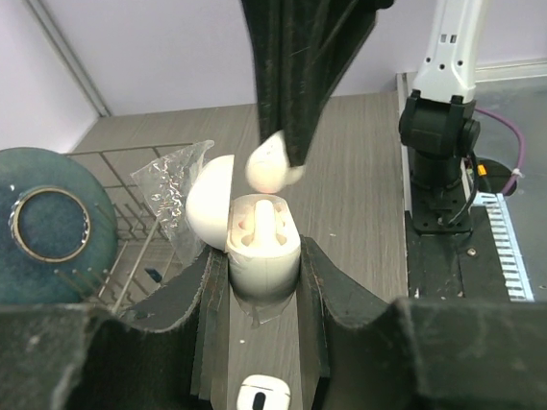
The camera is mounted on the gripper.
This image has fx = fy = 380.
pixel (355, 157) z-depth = 0.621 m
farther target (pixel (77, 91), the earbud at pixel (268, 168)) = pixel (77, 91)
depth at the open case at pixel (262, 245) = 0.116 m
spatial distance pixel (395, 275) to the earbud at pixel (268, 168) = 0.374 m
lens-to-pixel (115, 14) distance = 0.767 m
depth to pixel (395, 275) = 0.462 m
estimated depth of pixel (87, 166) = 0.777 m
